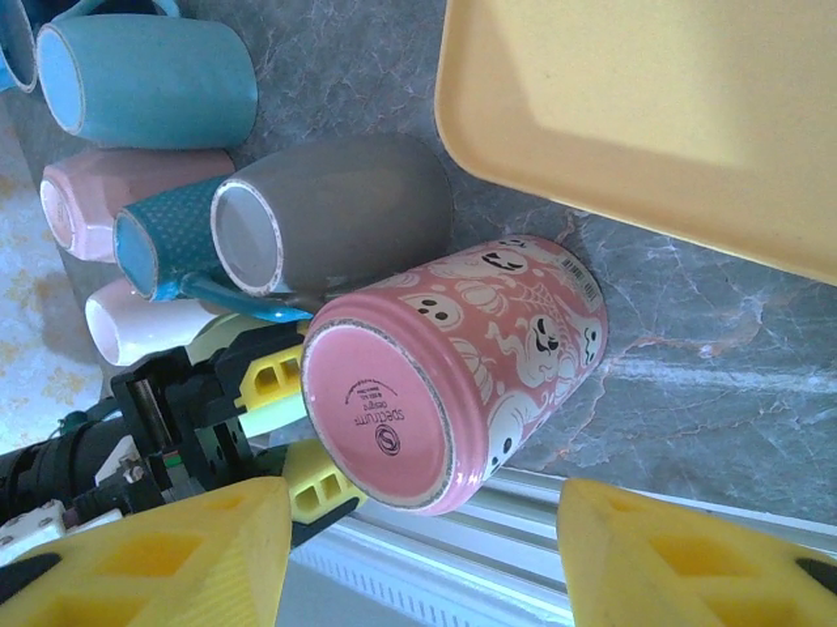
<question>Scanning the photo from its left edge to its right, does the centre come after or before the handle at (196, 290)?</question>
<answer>After.</answer>
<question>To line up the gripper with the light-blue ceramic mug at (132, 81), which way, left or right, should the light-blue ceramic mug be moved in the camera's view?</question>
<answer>Right.</answer>
